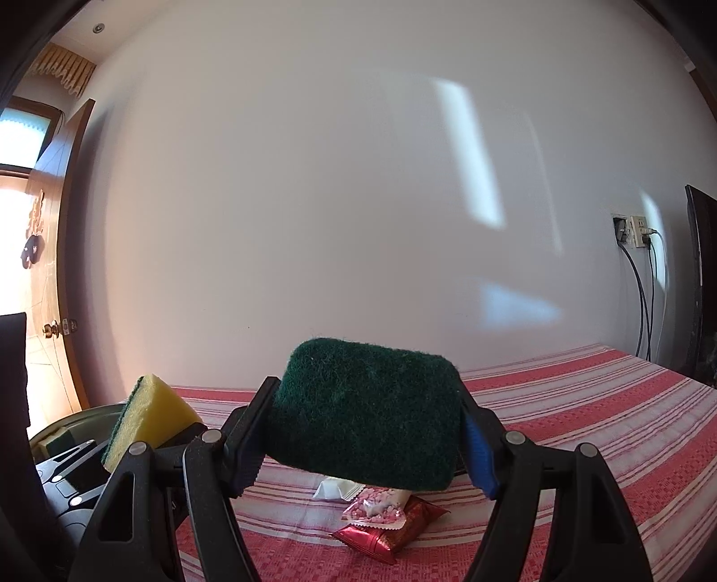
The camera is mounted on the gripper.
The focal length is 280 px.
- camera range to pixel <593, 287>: 46.4 centimetres
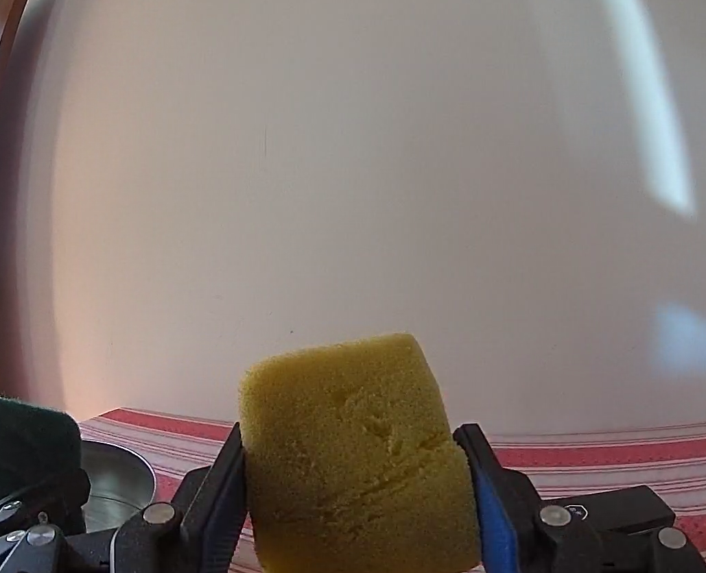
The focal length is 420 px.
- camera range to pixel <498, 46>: 47.2 centimetres
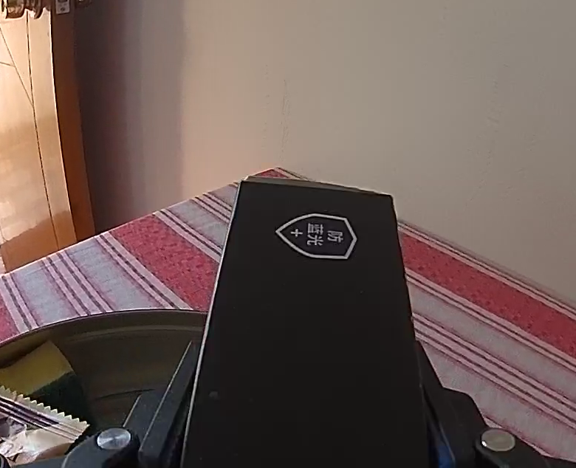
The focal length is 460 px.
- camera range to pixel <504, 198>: 38.4 centimetres
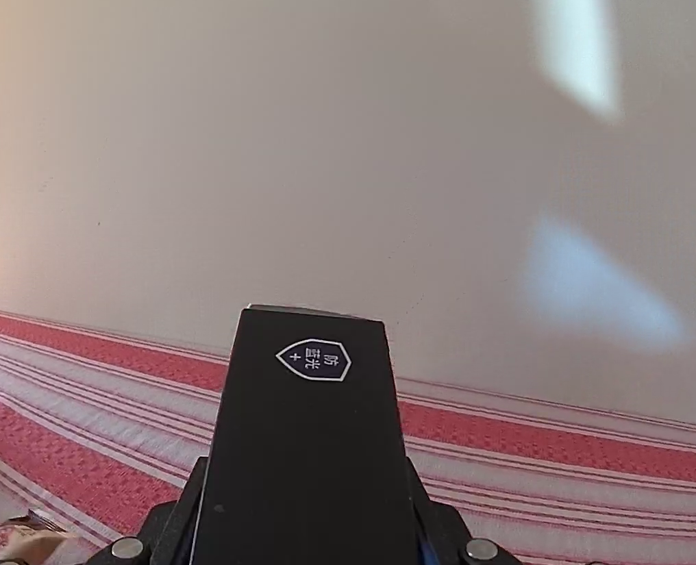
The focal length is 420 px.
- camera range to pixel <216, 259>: 42.1 centimetres
